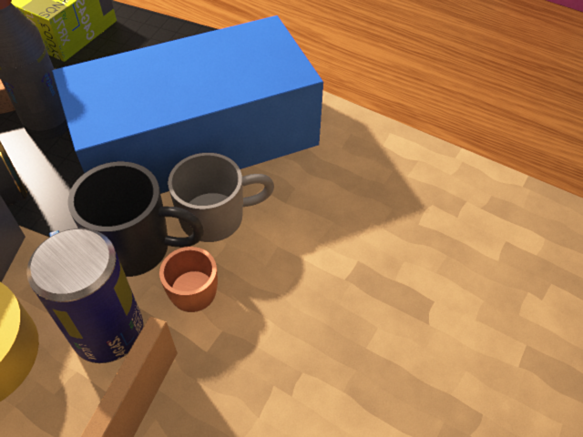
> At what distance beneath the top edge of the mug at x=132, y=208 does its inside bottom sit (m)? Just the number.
0.082
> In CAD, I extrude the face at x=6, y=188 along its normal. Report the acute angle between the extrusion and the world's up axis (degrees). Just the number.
78
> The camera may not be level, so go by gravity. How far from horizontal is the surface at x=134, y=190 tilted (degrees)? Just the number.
87
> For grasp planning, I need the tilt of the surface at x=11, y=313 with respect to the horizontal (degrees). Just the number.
0
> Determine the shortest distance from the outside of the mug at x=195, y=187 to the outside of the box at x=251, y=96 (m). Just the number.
0.012
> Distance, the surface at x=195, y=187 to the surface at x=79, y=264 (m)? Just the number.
0.203
